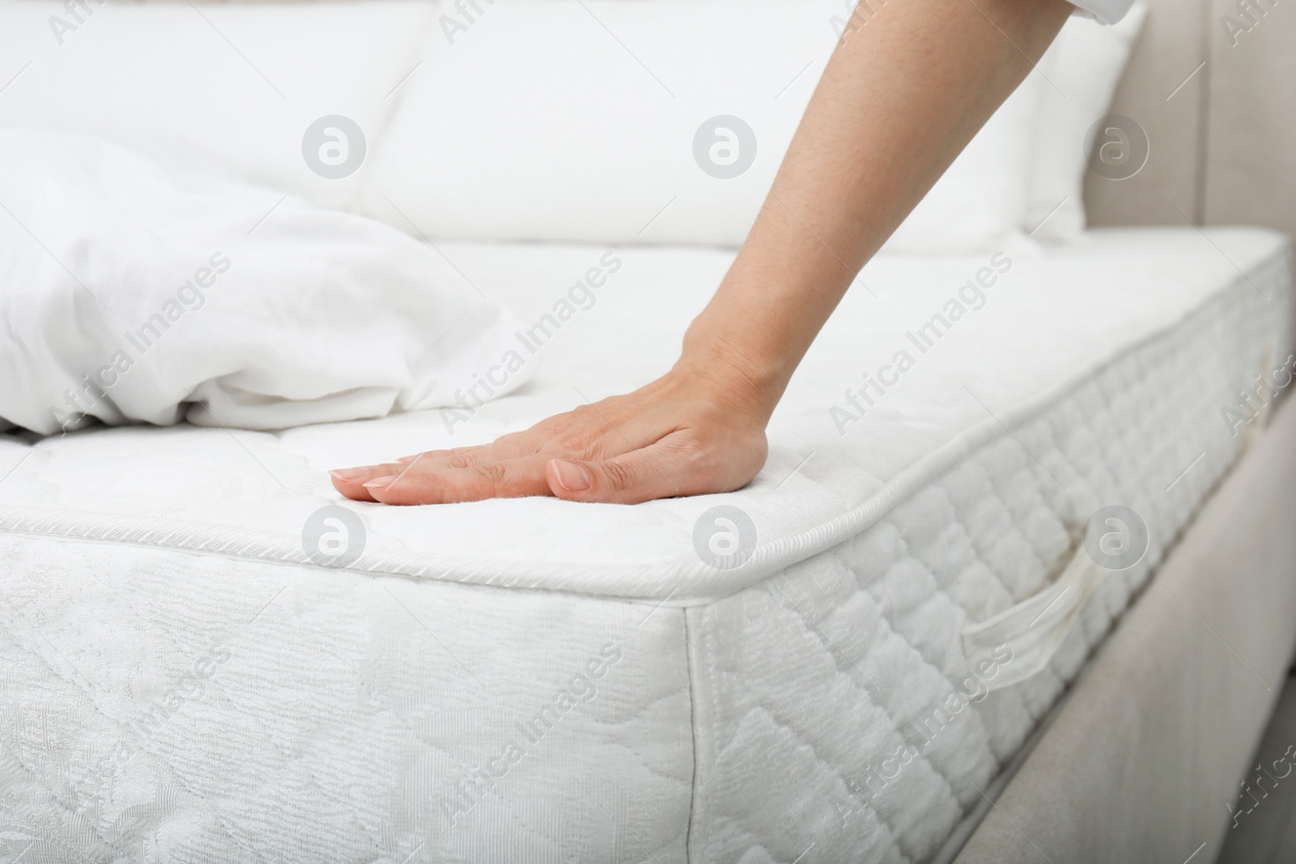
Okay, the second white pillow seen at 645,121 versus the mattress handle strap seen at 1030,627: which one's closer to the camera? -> The mattress handle strap
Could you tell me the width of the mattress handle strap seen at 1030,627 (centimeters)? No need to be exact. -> Approximately 3 cm
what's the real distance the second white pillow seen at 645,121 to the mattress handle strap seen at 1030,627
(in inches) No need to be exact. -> Approximately 33 in
